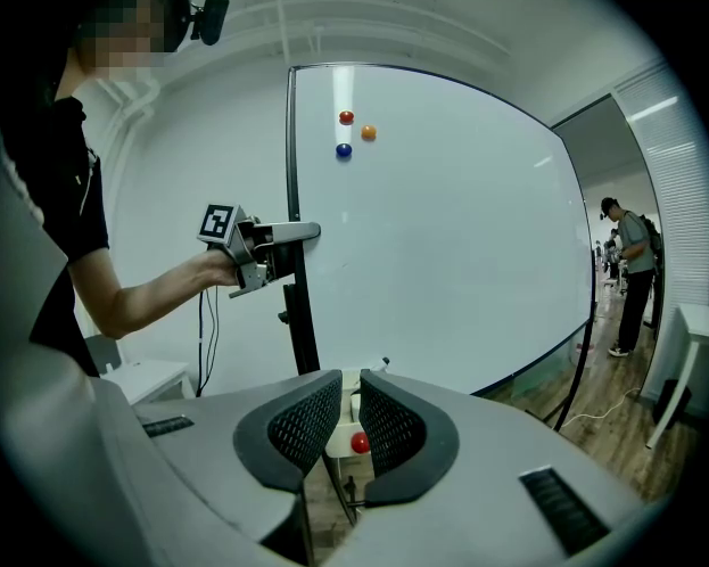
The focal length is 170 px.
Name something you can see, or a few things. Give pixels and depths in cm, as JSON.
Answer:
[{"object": "board", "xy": [467, 220], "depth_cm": 31.7}]

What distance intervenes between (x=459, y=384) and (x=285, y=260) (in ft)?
1.48

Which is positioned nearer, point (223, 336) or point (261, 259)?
point (261, 259)

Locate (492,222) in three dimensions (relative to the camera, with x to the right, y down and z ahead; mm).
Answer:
(323, -142, 328)

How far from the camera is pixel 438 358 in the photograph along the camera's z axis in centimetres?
31.8

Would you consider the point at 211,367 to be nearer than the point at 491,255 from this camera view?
No

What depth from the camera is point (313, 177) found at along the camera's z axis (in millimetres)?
270

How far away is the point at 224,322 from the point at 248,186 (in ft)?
2.63

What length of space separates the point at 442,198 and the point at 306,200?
0.864 ft

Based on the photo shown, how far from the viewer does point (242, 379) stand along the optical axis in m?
0.83

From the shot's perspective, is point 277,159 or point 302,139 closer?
point 302,139

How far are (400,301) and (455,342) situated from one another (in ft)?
0.53

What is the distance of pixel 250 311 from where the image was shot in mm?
840

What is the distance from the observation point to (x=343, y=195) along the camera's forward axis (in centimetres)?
27.9

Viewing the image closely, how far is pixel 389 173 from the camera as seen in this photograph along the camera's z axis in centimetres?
28.9

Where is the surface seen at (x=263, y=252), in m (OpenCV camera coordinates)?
(-0.146, -0.050, 0.254)

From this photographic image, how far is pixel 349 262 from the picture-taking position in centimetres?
28.6

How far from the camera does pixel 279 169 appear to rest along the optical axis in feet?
2.82
